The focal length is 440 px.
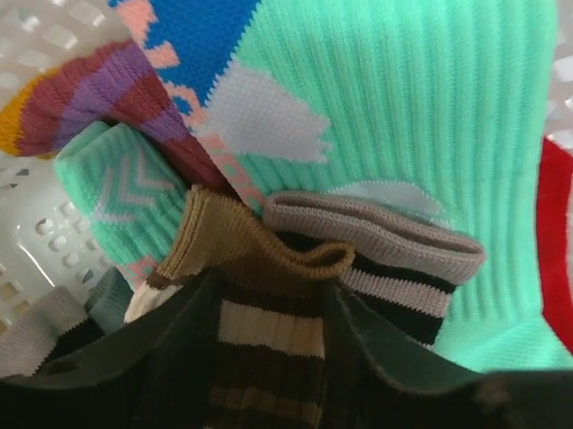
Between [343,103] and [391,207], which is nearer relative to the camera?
[343,103]

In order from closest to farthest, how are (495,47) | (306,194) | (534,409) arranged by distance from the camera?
(534,409), (495,47), (306,194)

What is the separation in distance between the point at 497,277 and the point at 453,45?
78 millimetres

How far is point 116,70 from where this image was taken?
0.121 m

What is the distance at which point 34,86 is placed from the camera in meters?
0.128

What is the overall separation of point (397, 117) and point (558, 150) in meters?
0.052

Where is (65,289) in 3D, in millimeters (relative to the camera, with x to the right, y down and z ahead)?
(-96, 33, 191)

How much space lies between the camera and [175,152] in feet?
0.435

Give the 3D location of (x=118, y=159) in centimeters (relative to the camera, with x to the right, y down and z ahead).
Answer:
(-4.8, -1.6, 12.7)

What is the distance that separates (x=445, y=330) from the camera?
14.8cm

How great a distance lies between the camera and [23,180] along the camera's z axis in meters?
0.182

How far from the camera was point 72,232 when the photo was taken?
0.670 feet

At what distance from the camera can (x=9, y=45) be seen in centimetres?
11.2

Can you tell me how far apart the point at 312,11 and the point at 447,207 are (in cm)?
6.5

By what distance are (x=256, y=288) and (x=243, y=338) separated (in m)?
0.015

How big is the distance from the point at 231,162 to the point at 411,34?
0.051 meters

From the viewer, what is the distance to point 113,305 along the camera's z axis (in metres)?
0.194

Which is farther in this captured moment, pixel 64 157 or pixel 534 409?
pixel 64 157

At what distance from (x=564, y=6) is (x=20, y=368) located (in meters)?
0.207

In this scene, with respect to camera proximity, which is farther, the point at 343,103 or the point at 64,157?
the point at 64,157

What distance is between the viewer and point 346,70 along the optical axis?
0.095 meters

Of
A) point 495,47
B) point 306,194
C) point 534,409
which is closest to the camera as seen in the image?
point 534,409

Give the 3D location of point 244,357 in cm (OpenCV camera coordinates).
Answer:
(-1.2, 4.3, 13.1)
